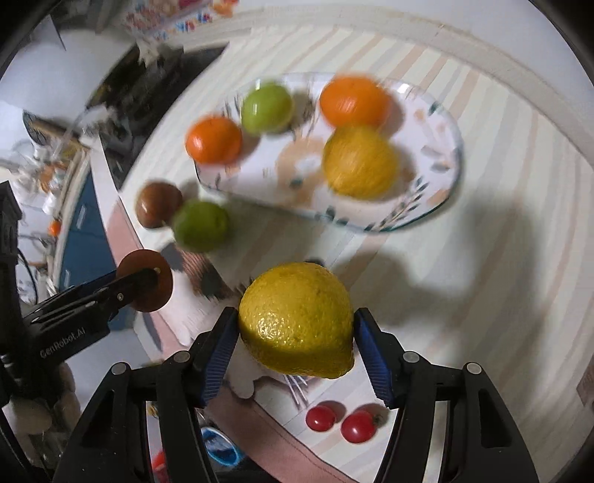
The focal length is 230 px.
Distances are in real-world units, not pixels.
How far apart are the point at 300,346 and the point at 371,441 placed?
16.1 centimetres

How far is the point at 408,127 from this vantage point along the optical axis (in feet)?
0.56

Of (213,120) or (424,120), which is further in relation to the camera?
(213,120)

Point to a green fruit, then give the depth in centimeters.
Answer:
(266, 108), 18.2 centimeters

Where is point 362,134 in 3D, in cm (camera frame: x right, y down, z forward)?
(4.4, -7.8, 13.3)

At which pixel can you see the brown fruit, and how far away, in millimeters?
(147,263), 158 millimeters

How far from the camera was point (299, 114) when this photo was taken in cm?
21.6

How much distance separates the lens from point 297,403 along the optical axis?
0.18 m

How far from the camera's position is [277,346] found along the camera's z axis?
0.308 ft

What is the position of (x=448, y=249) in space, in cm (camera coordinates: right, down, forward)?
(12.3, -0.3, 15.5)

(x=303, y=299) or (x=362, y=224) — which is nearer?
(x=303, y=299)

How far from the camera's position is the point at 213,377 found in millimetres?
70

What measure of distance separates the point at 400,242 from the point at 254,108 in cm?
17.8

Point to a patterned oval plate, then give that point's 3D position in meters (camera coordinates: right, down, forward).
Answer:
[445, 196], at (0.107, -0.040, 0.135)

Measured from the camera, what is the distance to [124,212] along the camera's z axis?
1.139 ft

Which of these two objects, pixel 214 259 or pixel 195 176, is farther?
pixel 195 176

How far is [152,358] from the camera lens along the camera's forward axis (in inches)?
51.93

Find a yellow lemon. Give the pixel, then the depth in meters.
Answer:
[293,316], 0.092 meters

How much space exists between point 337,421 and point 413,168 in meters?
0.23

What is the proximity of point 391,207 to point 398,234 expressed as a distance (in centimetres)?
2.3

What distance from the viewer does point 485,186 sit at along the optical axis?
0.478 ft
